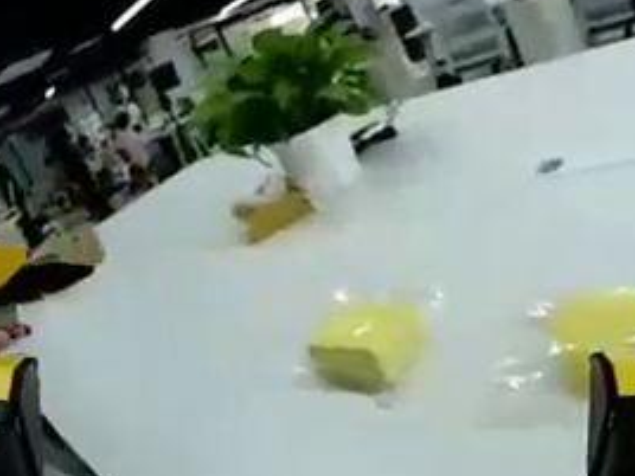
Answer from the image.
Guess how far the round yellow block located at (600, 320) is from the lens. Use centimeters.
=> 30.1 centimeters or so.
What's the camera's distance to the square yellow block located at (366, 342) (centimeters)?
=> Maybe 41.6 centimeters.
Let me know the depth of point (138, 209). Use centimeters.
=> About 174.6 centimeters.
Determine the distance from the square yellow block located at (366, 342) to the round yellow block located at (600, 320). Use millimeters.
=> ~191 millimeters
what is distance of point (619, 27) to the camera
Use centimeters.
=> That's 255.7 centimeters.
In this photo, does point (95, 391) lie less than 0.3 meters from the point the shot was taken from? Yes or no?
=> no
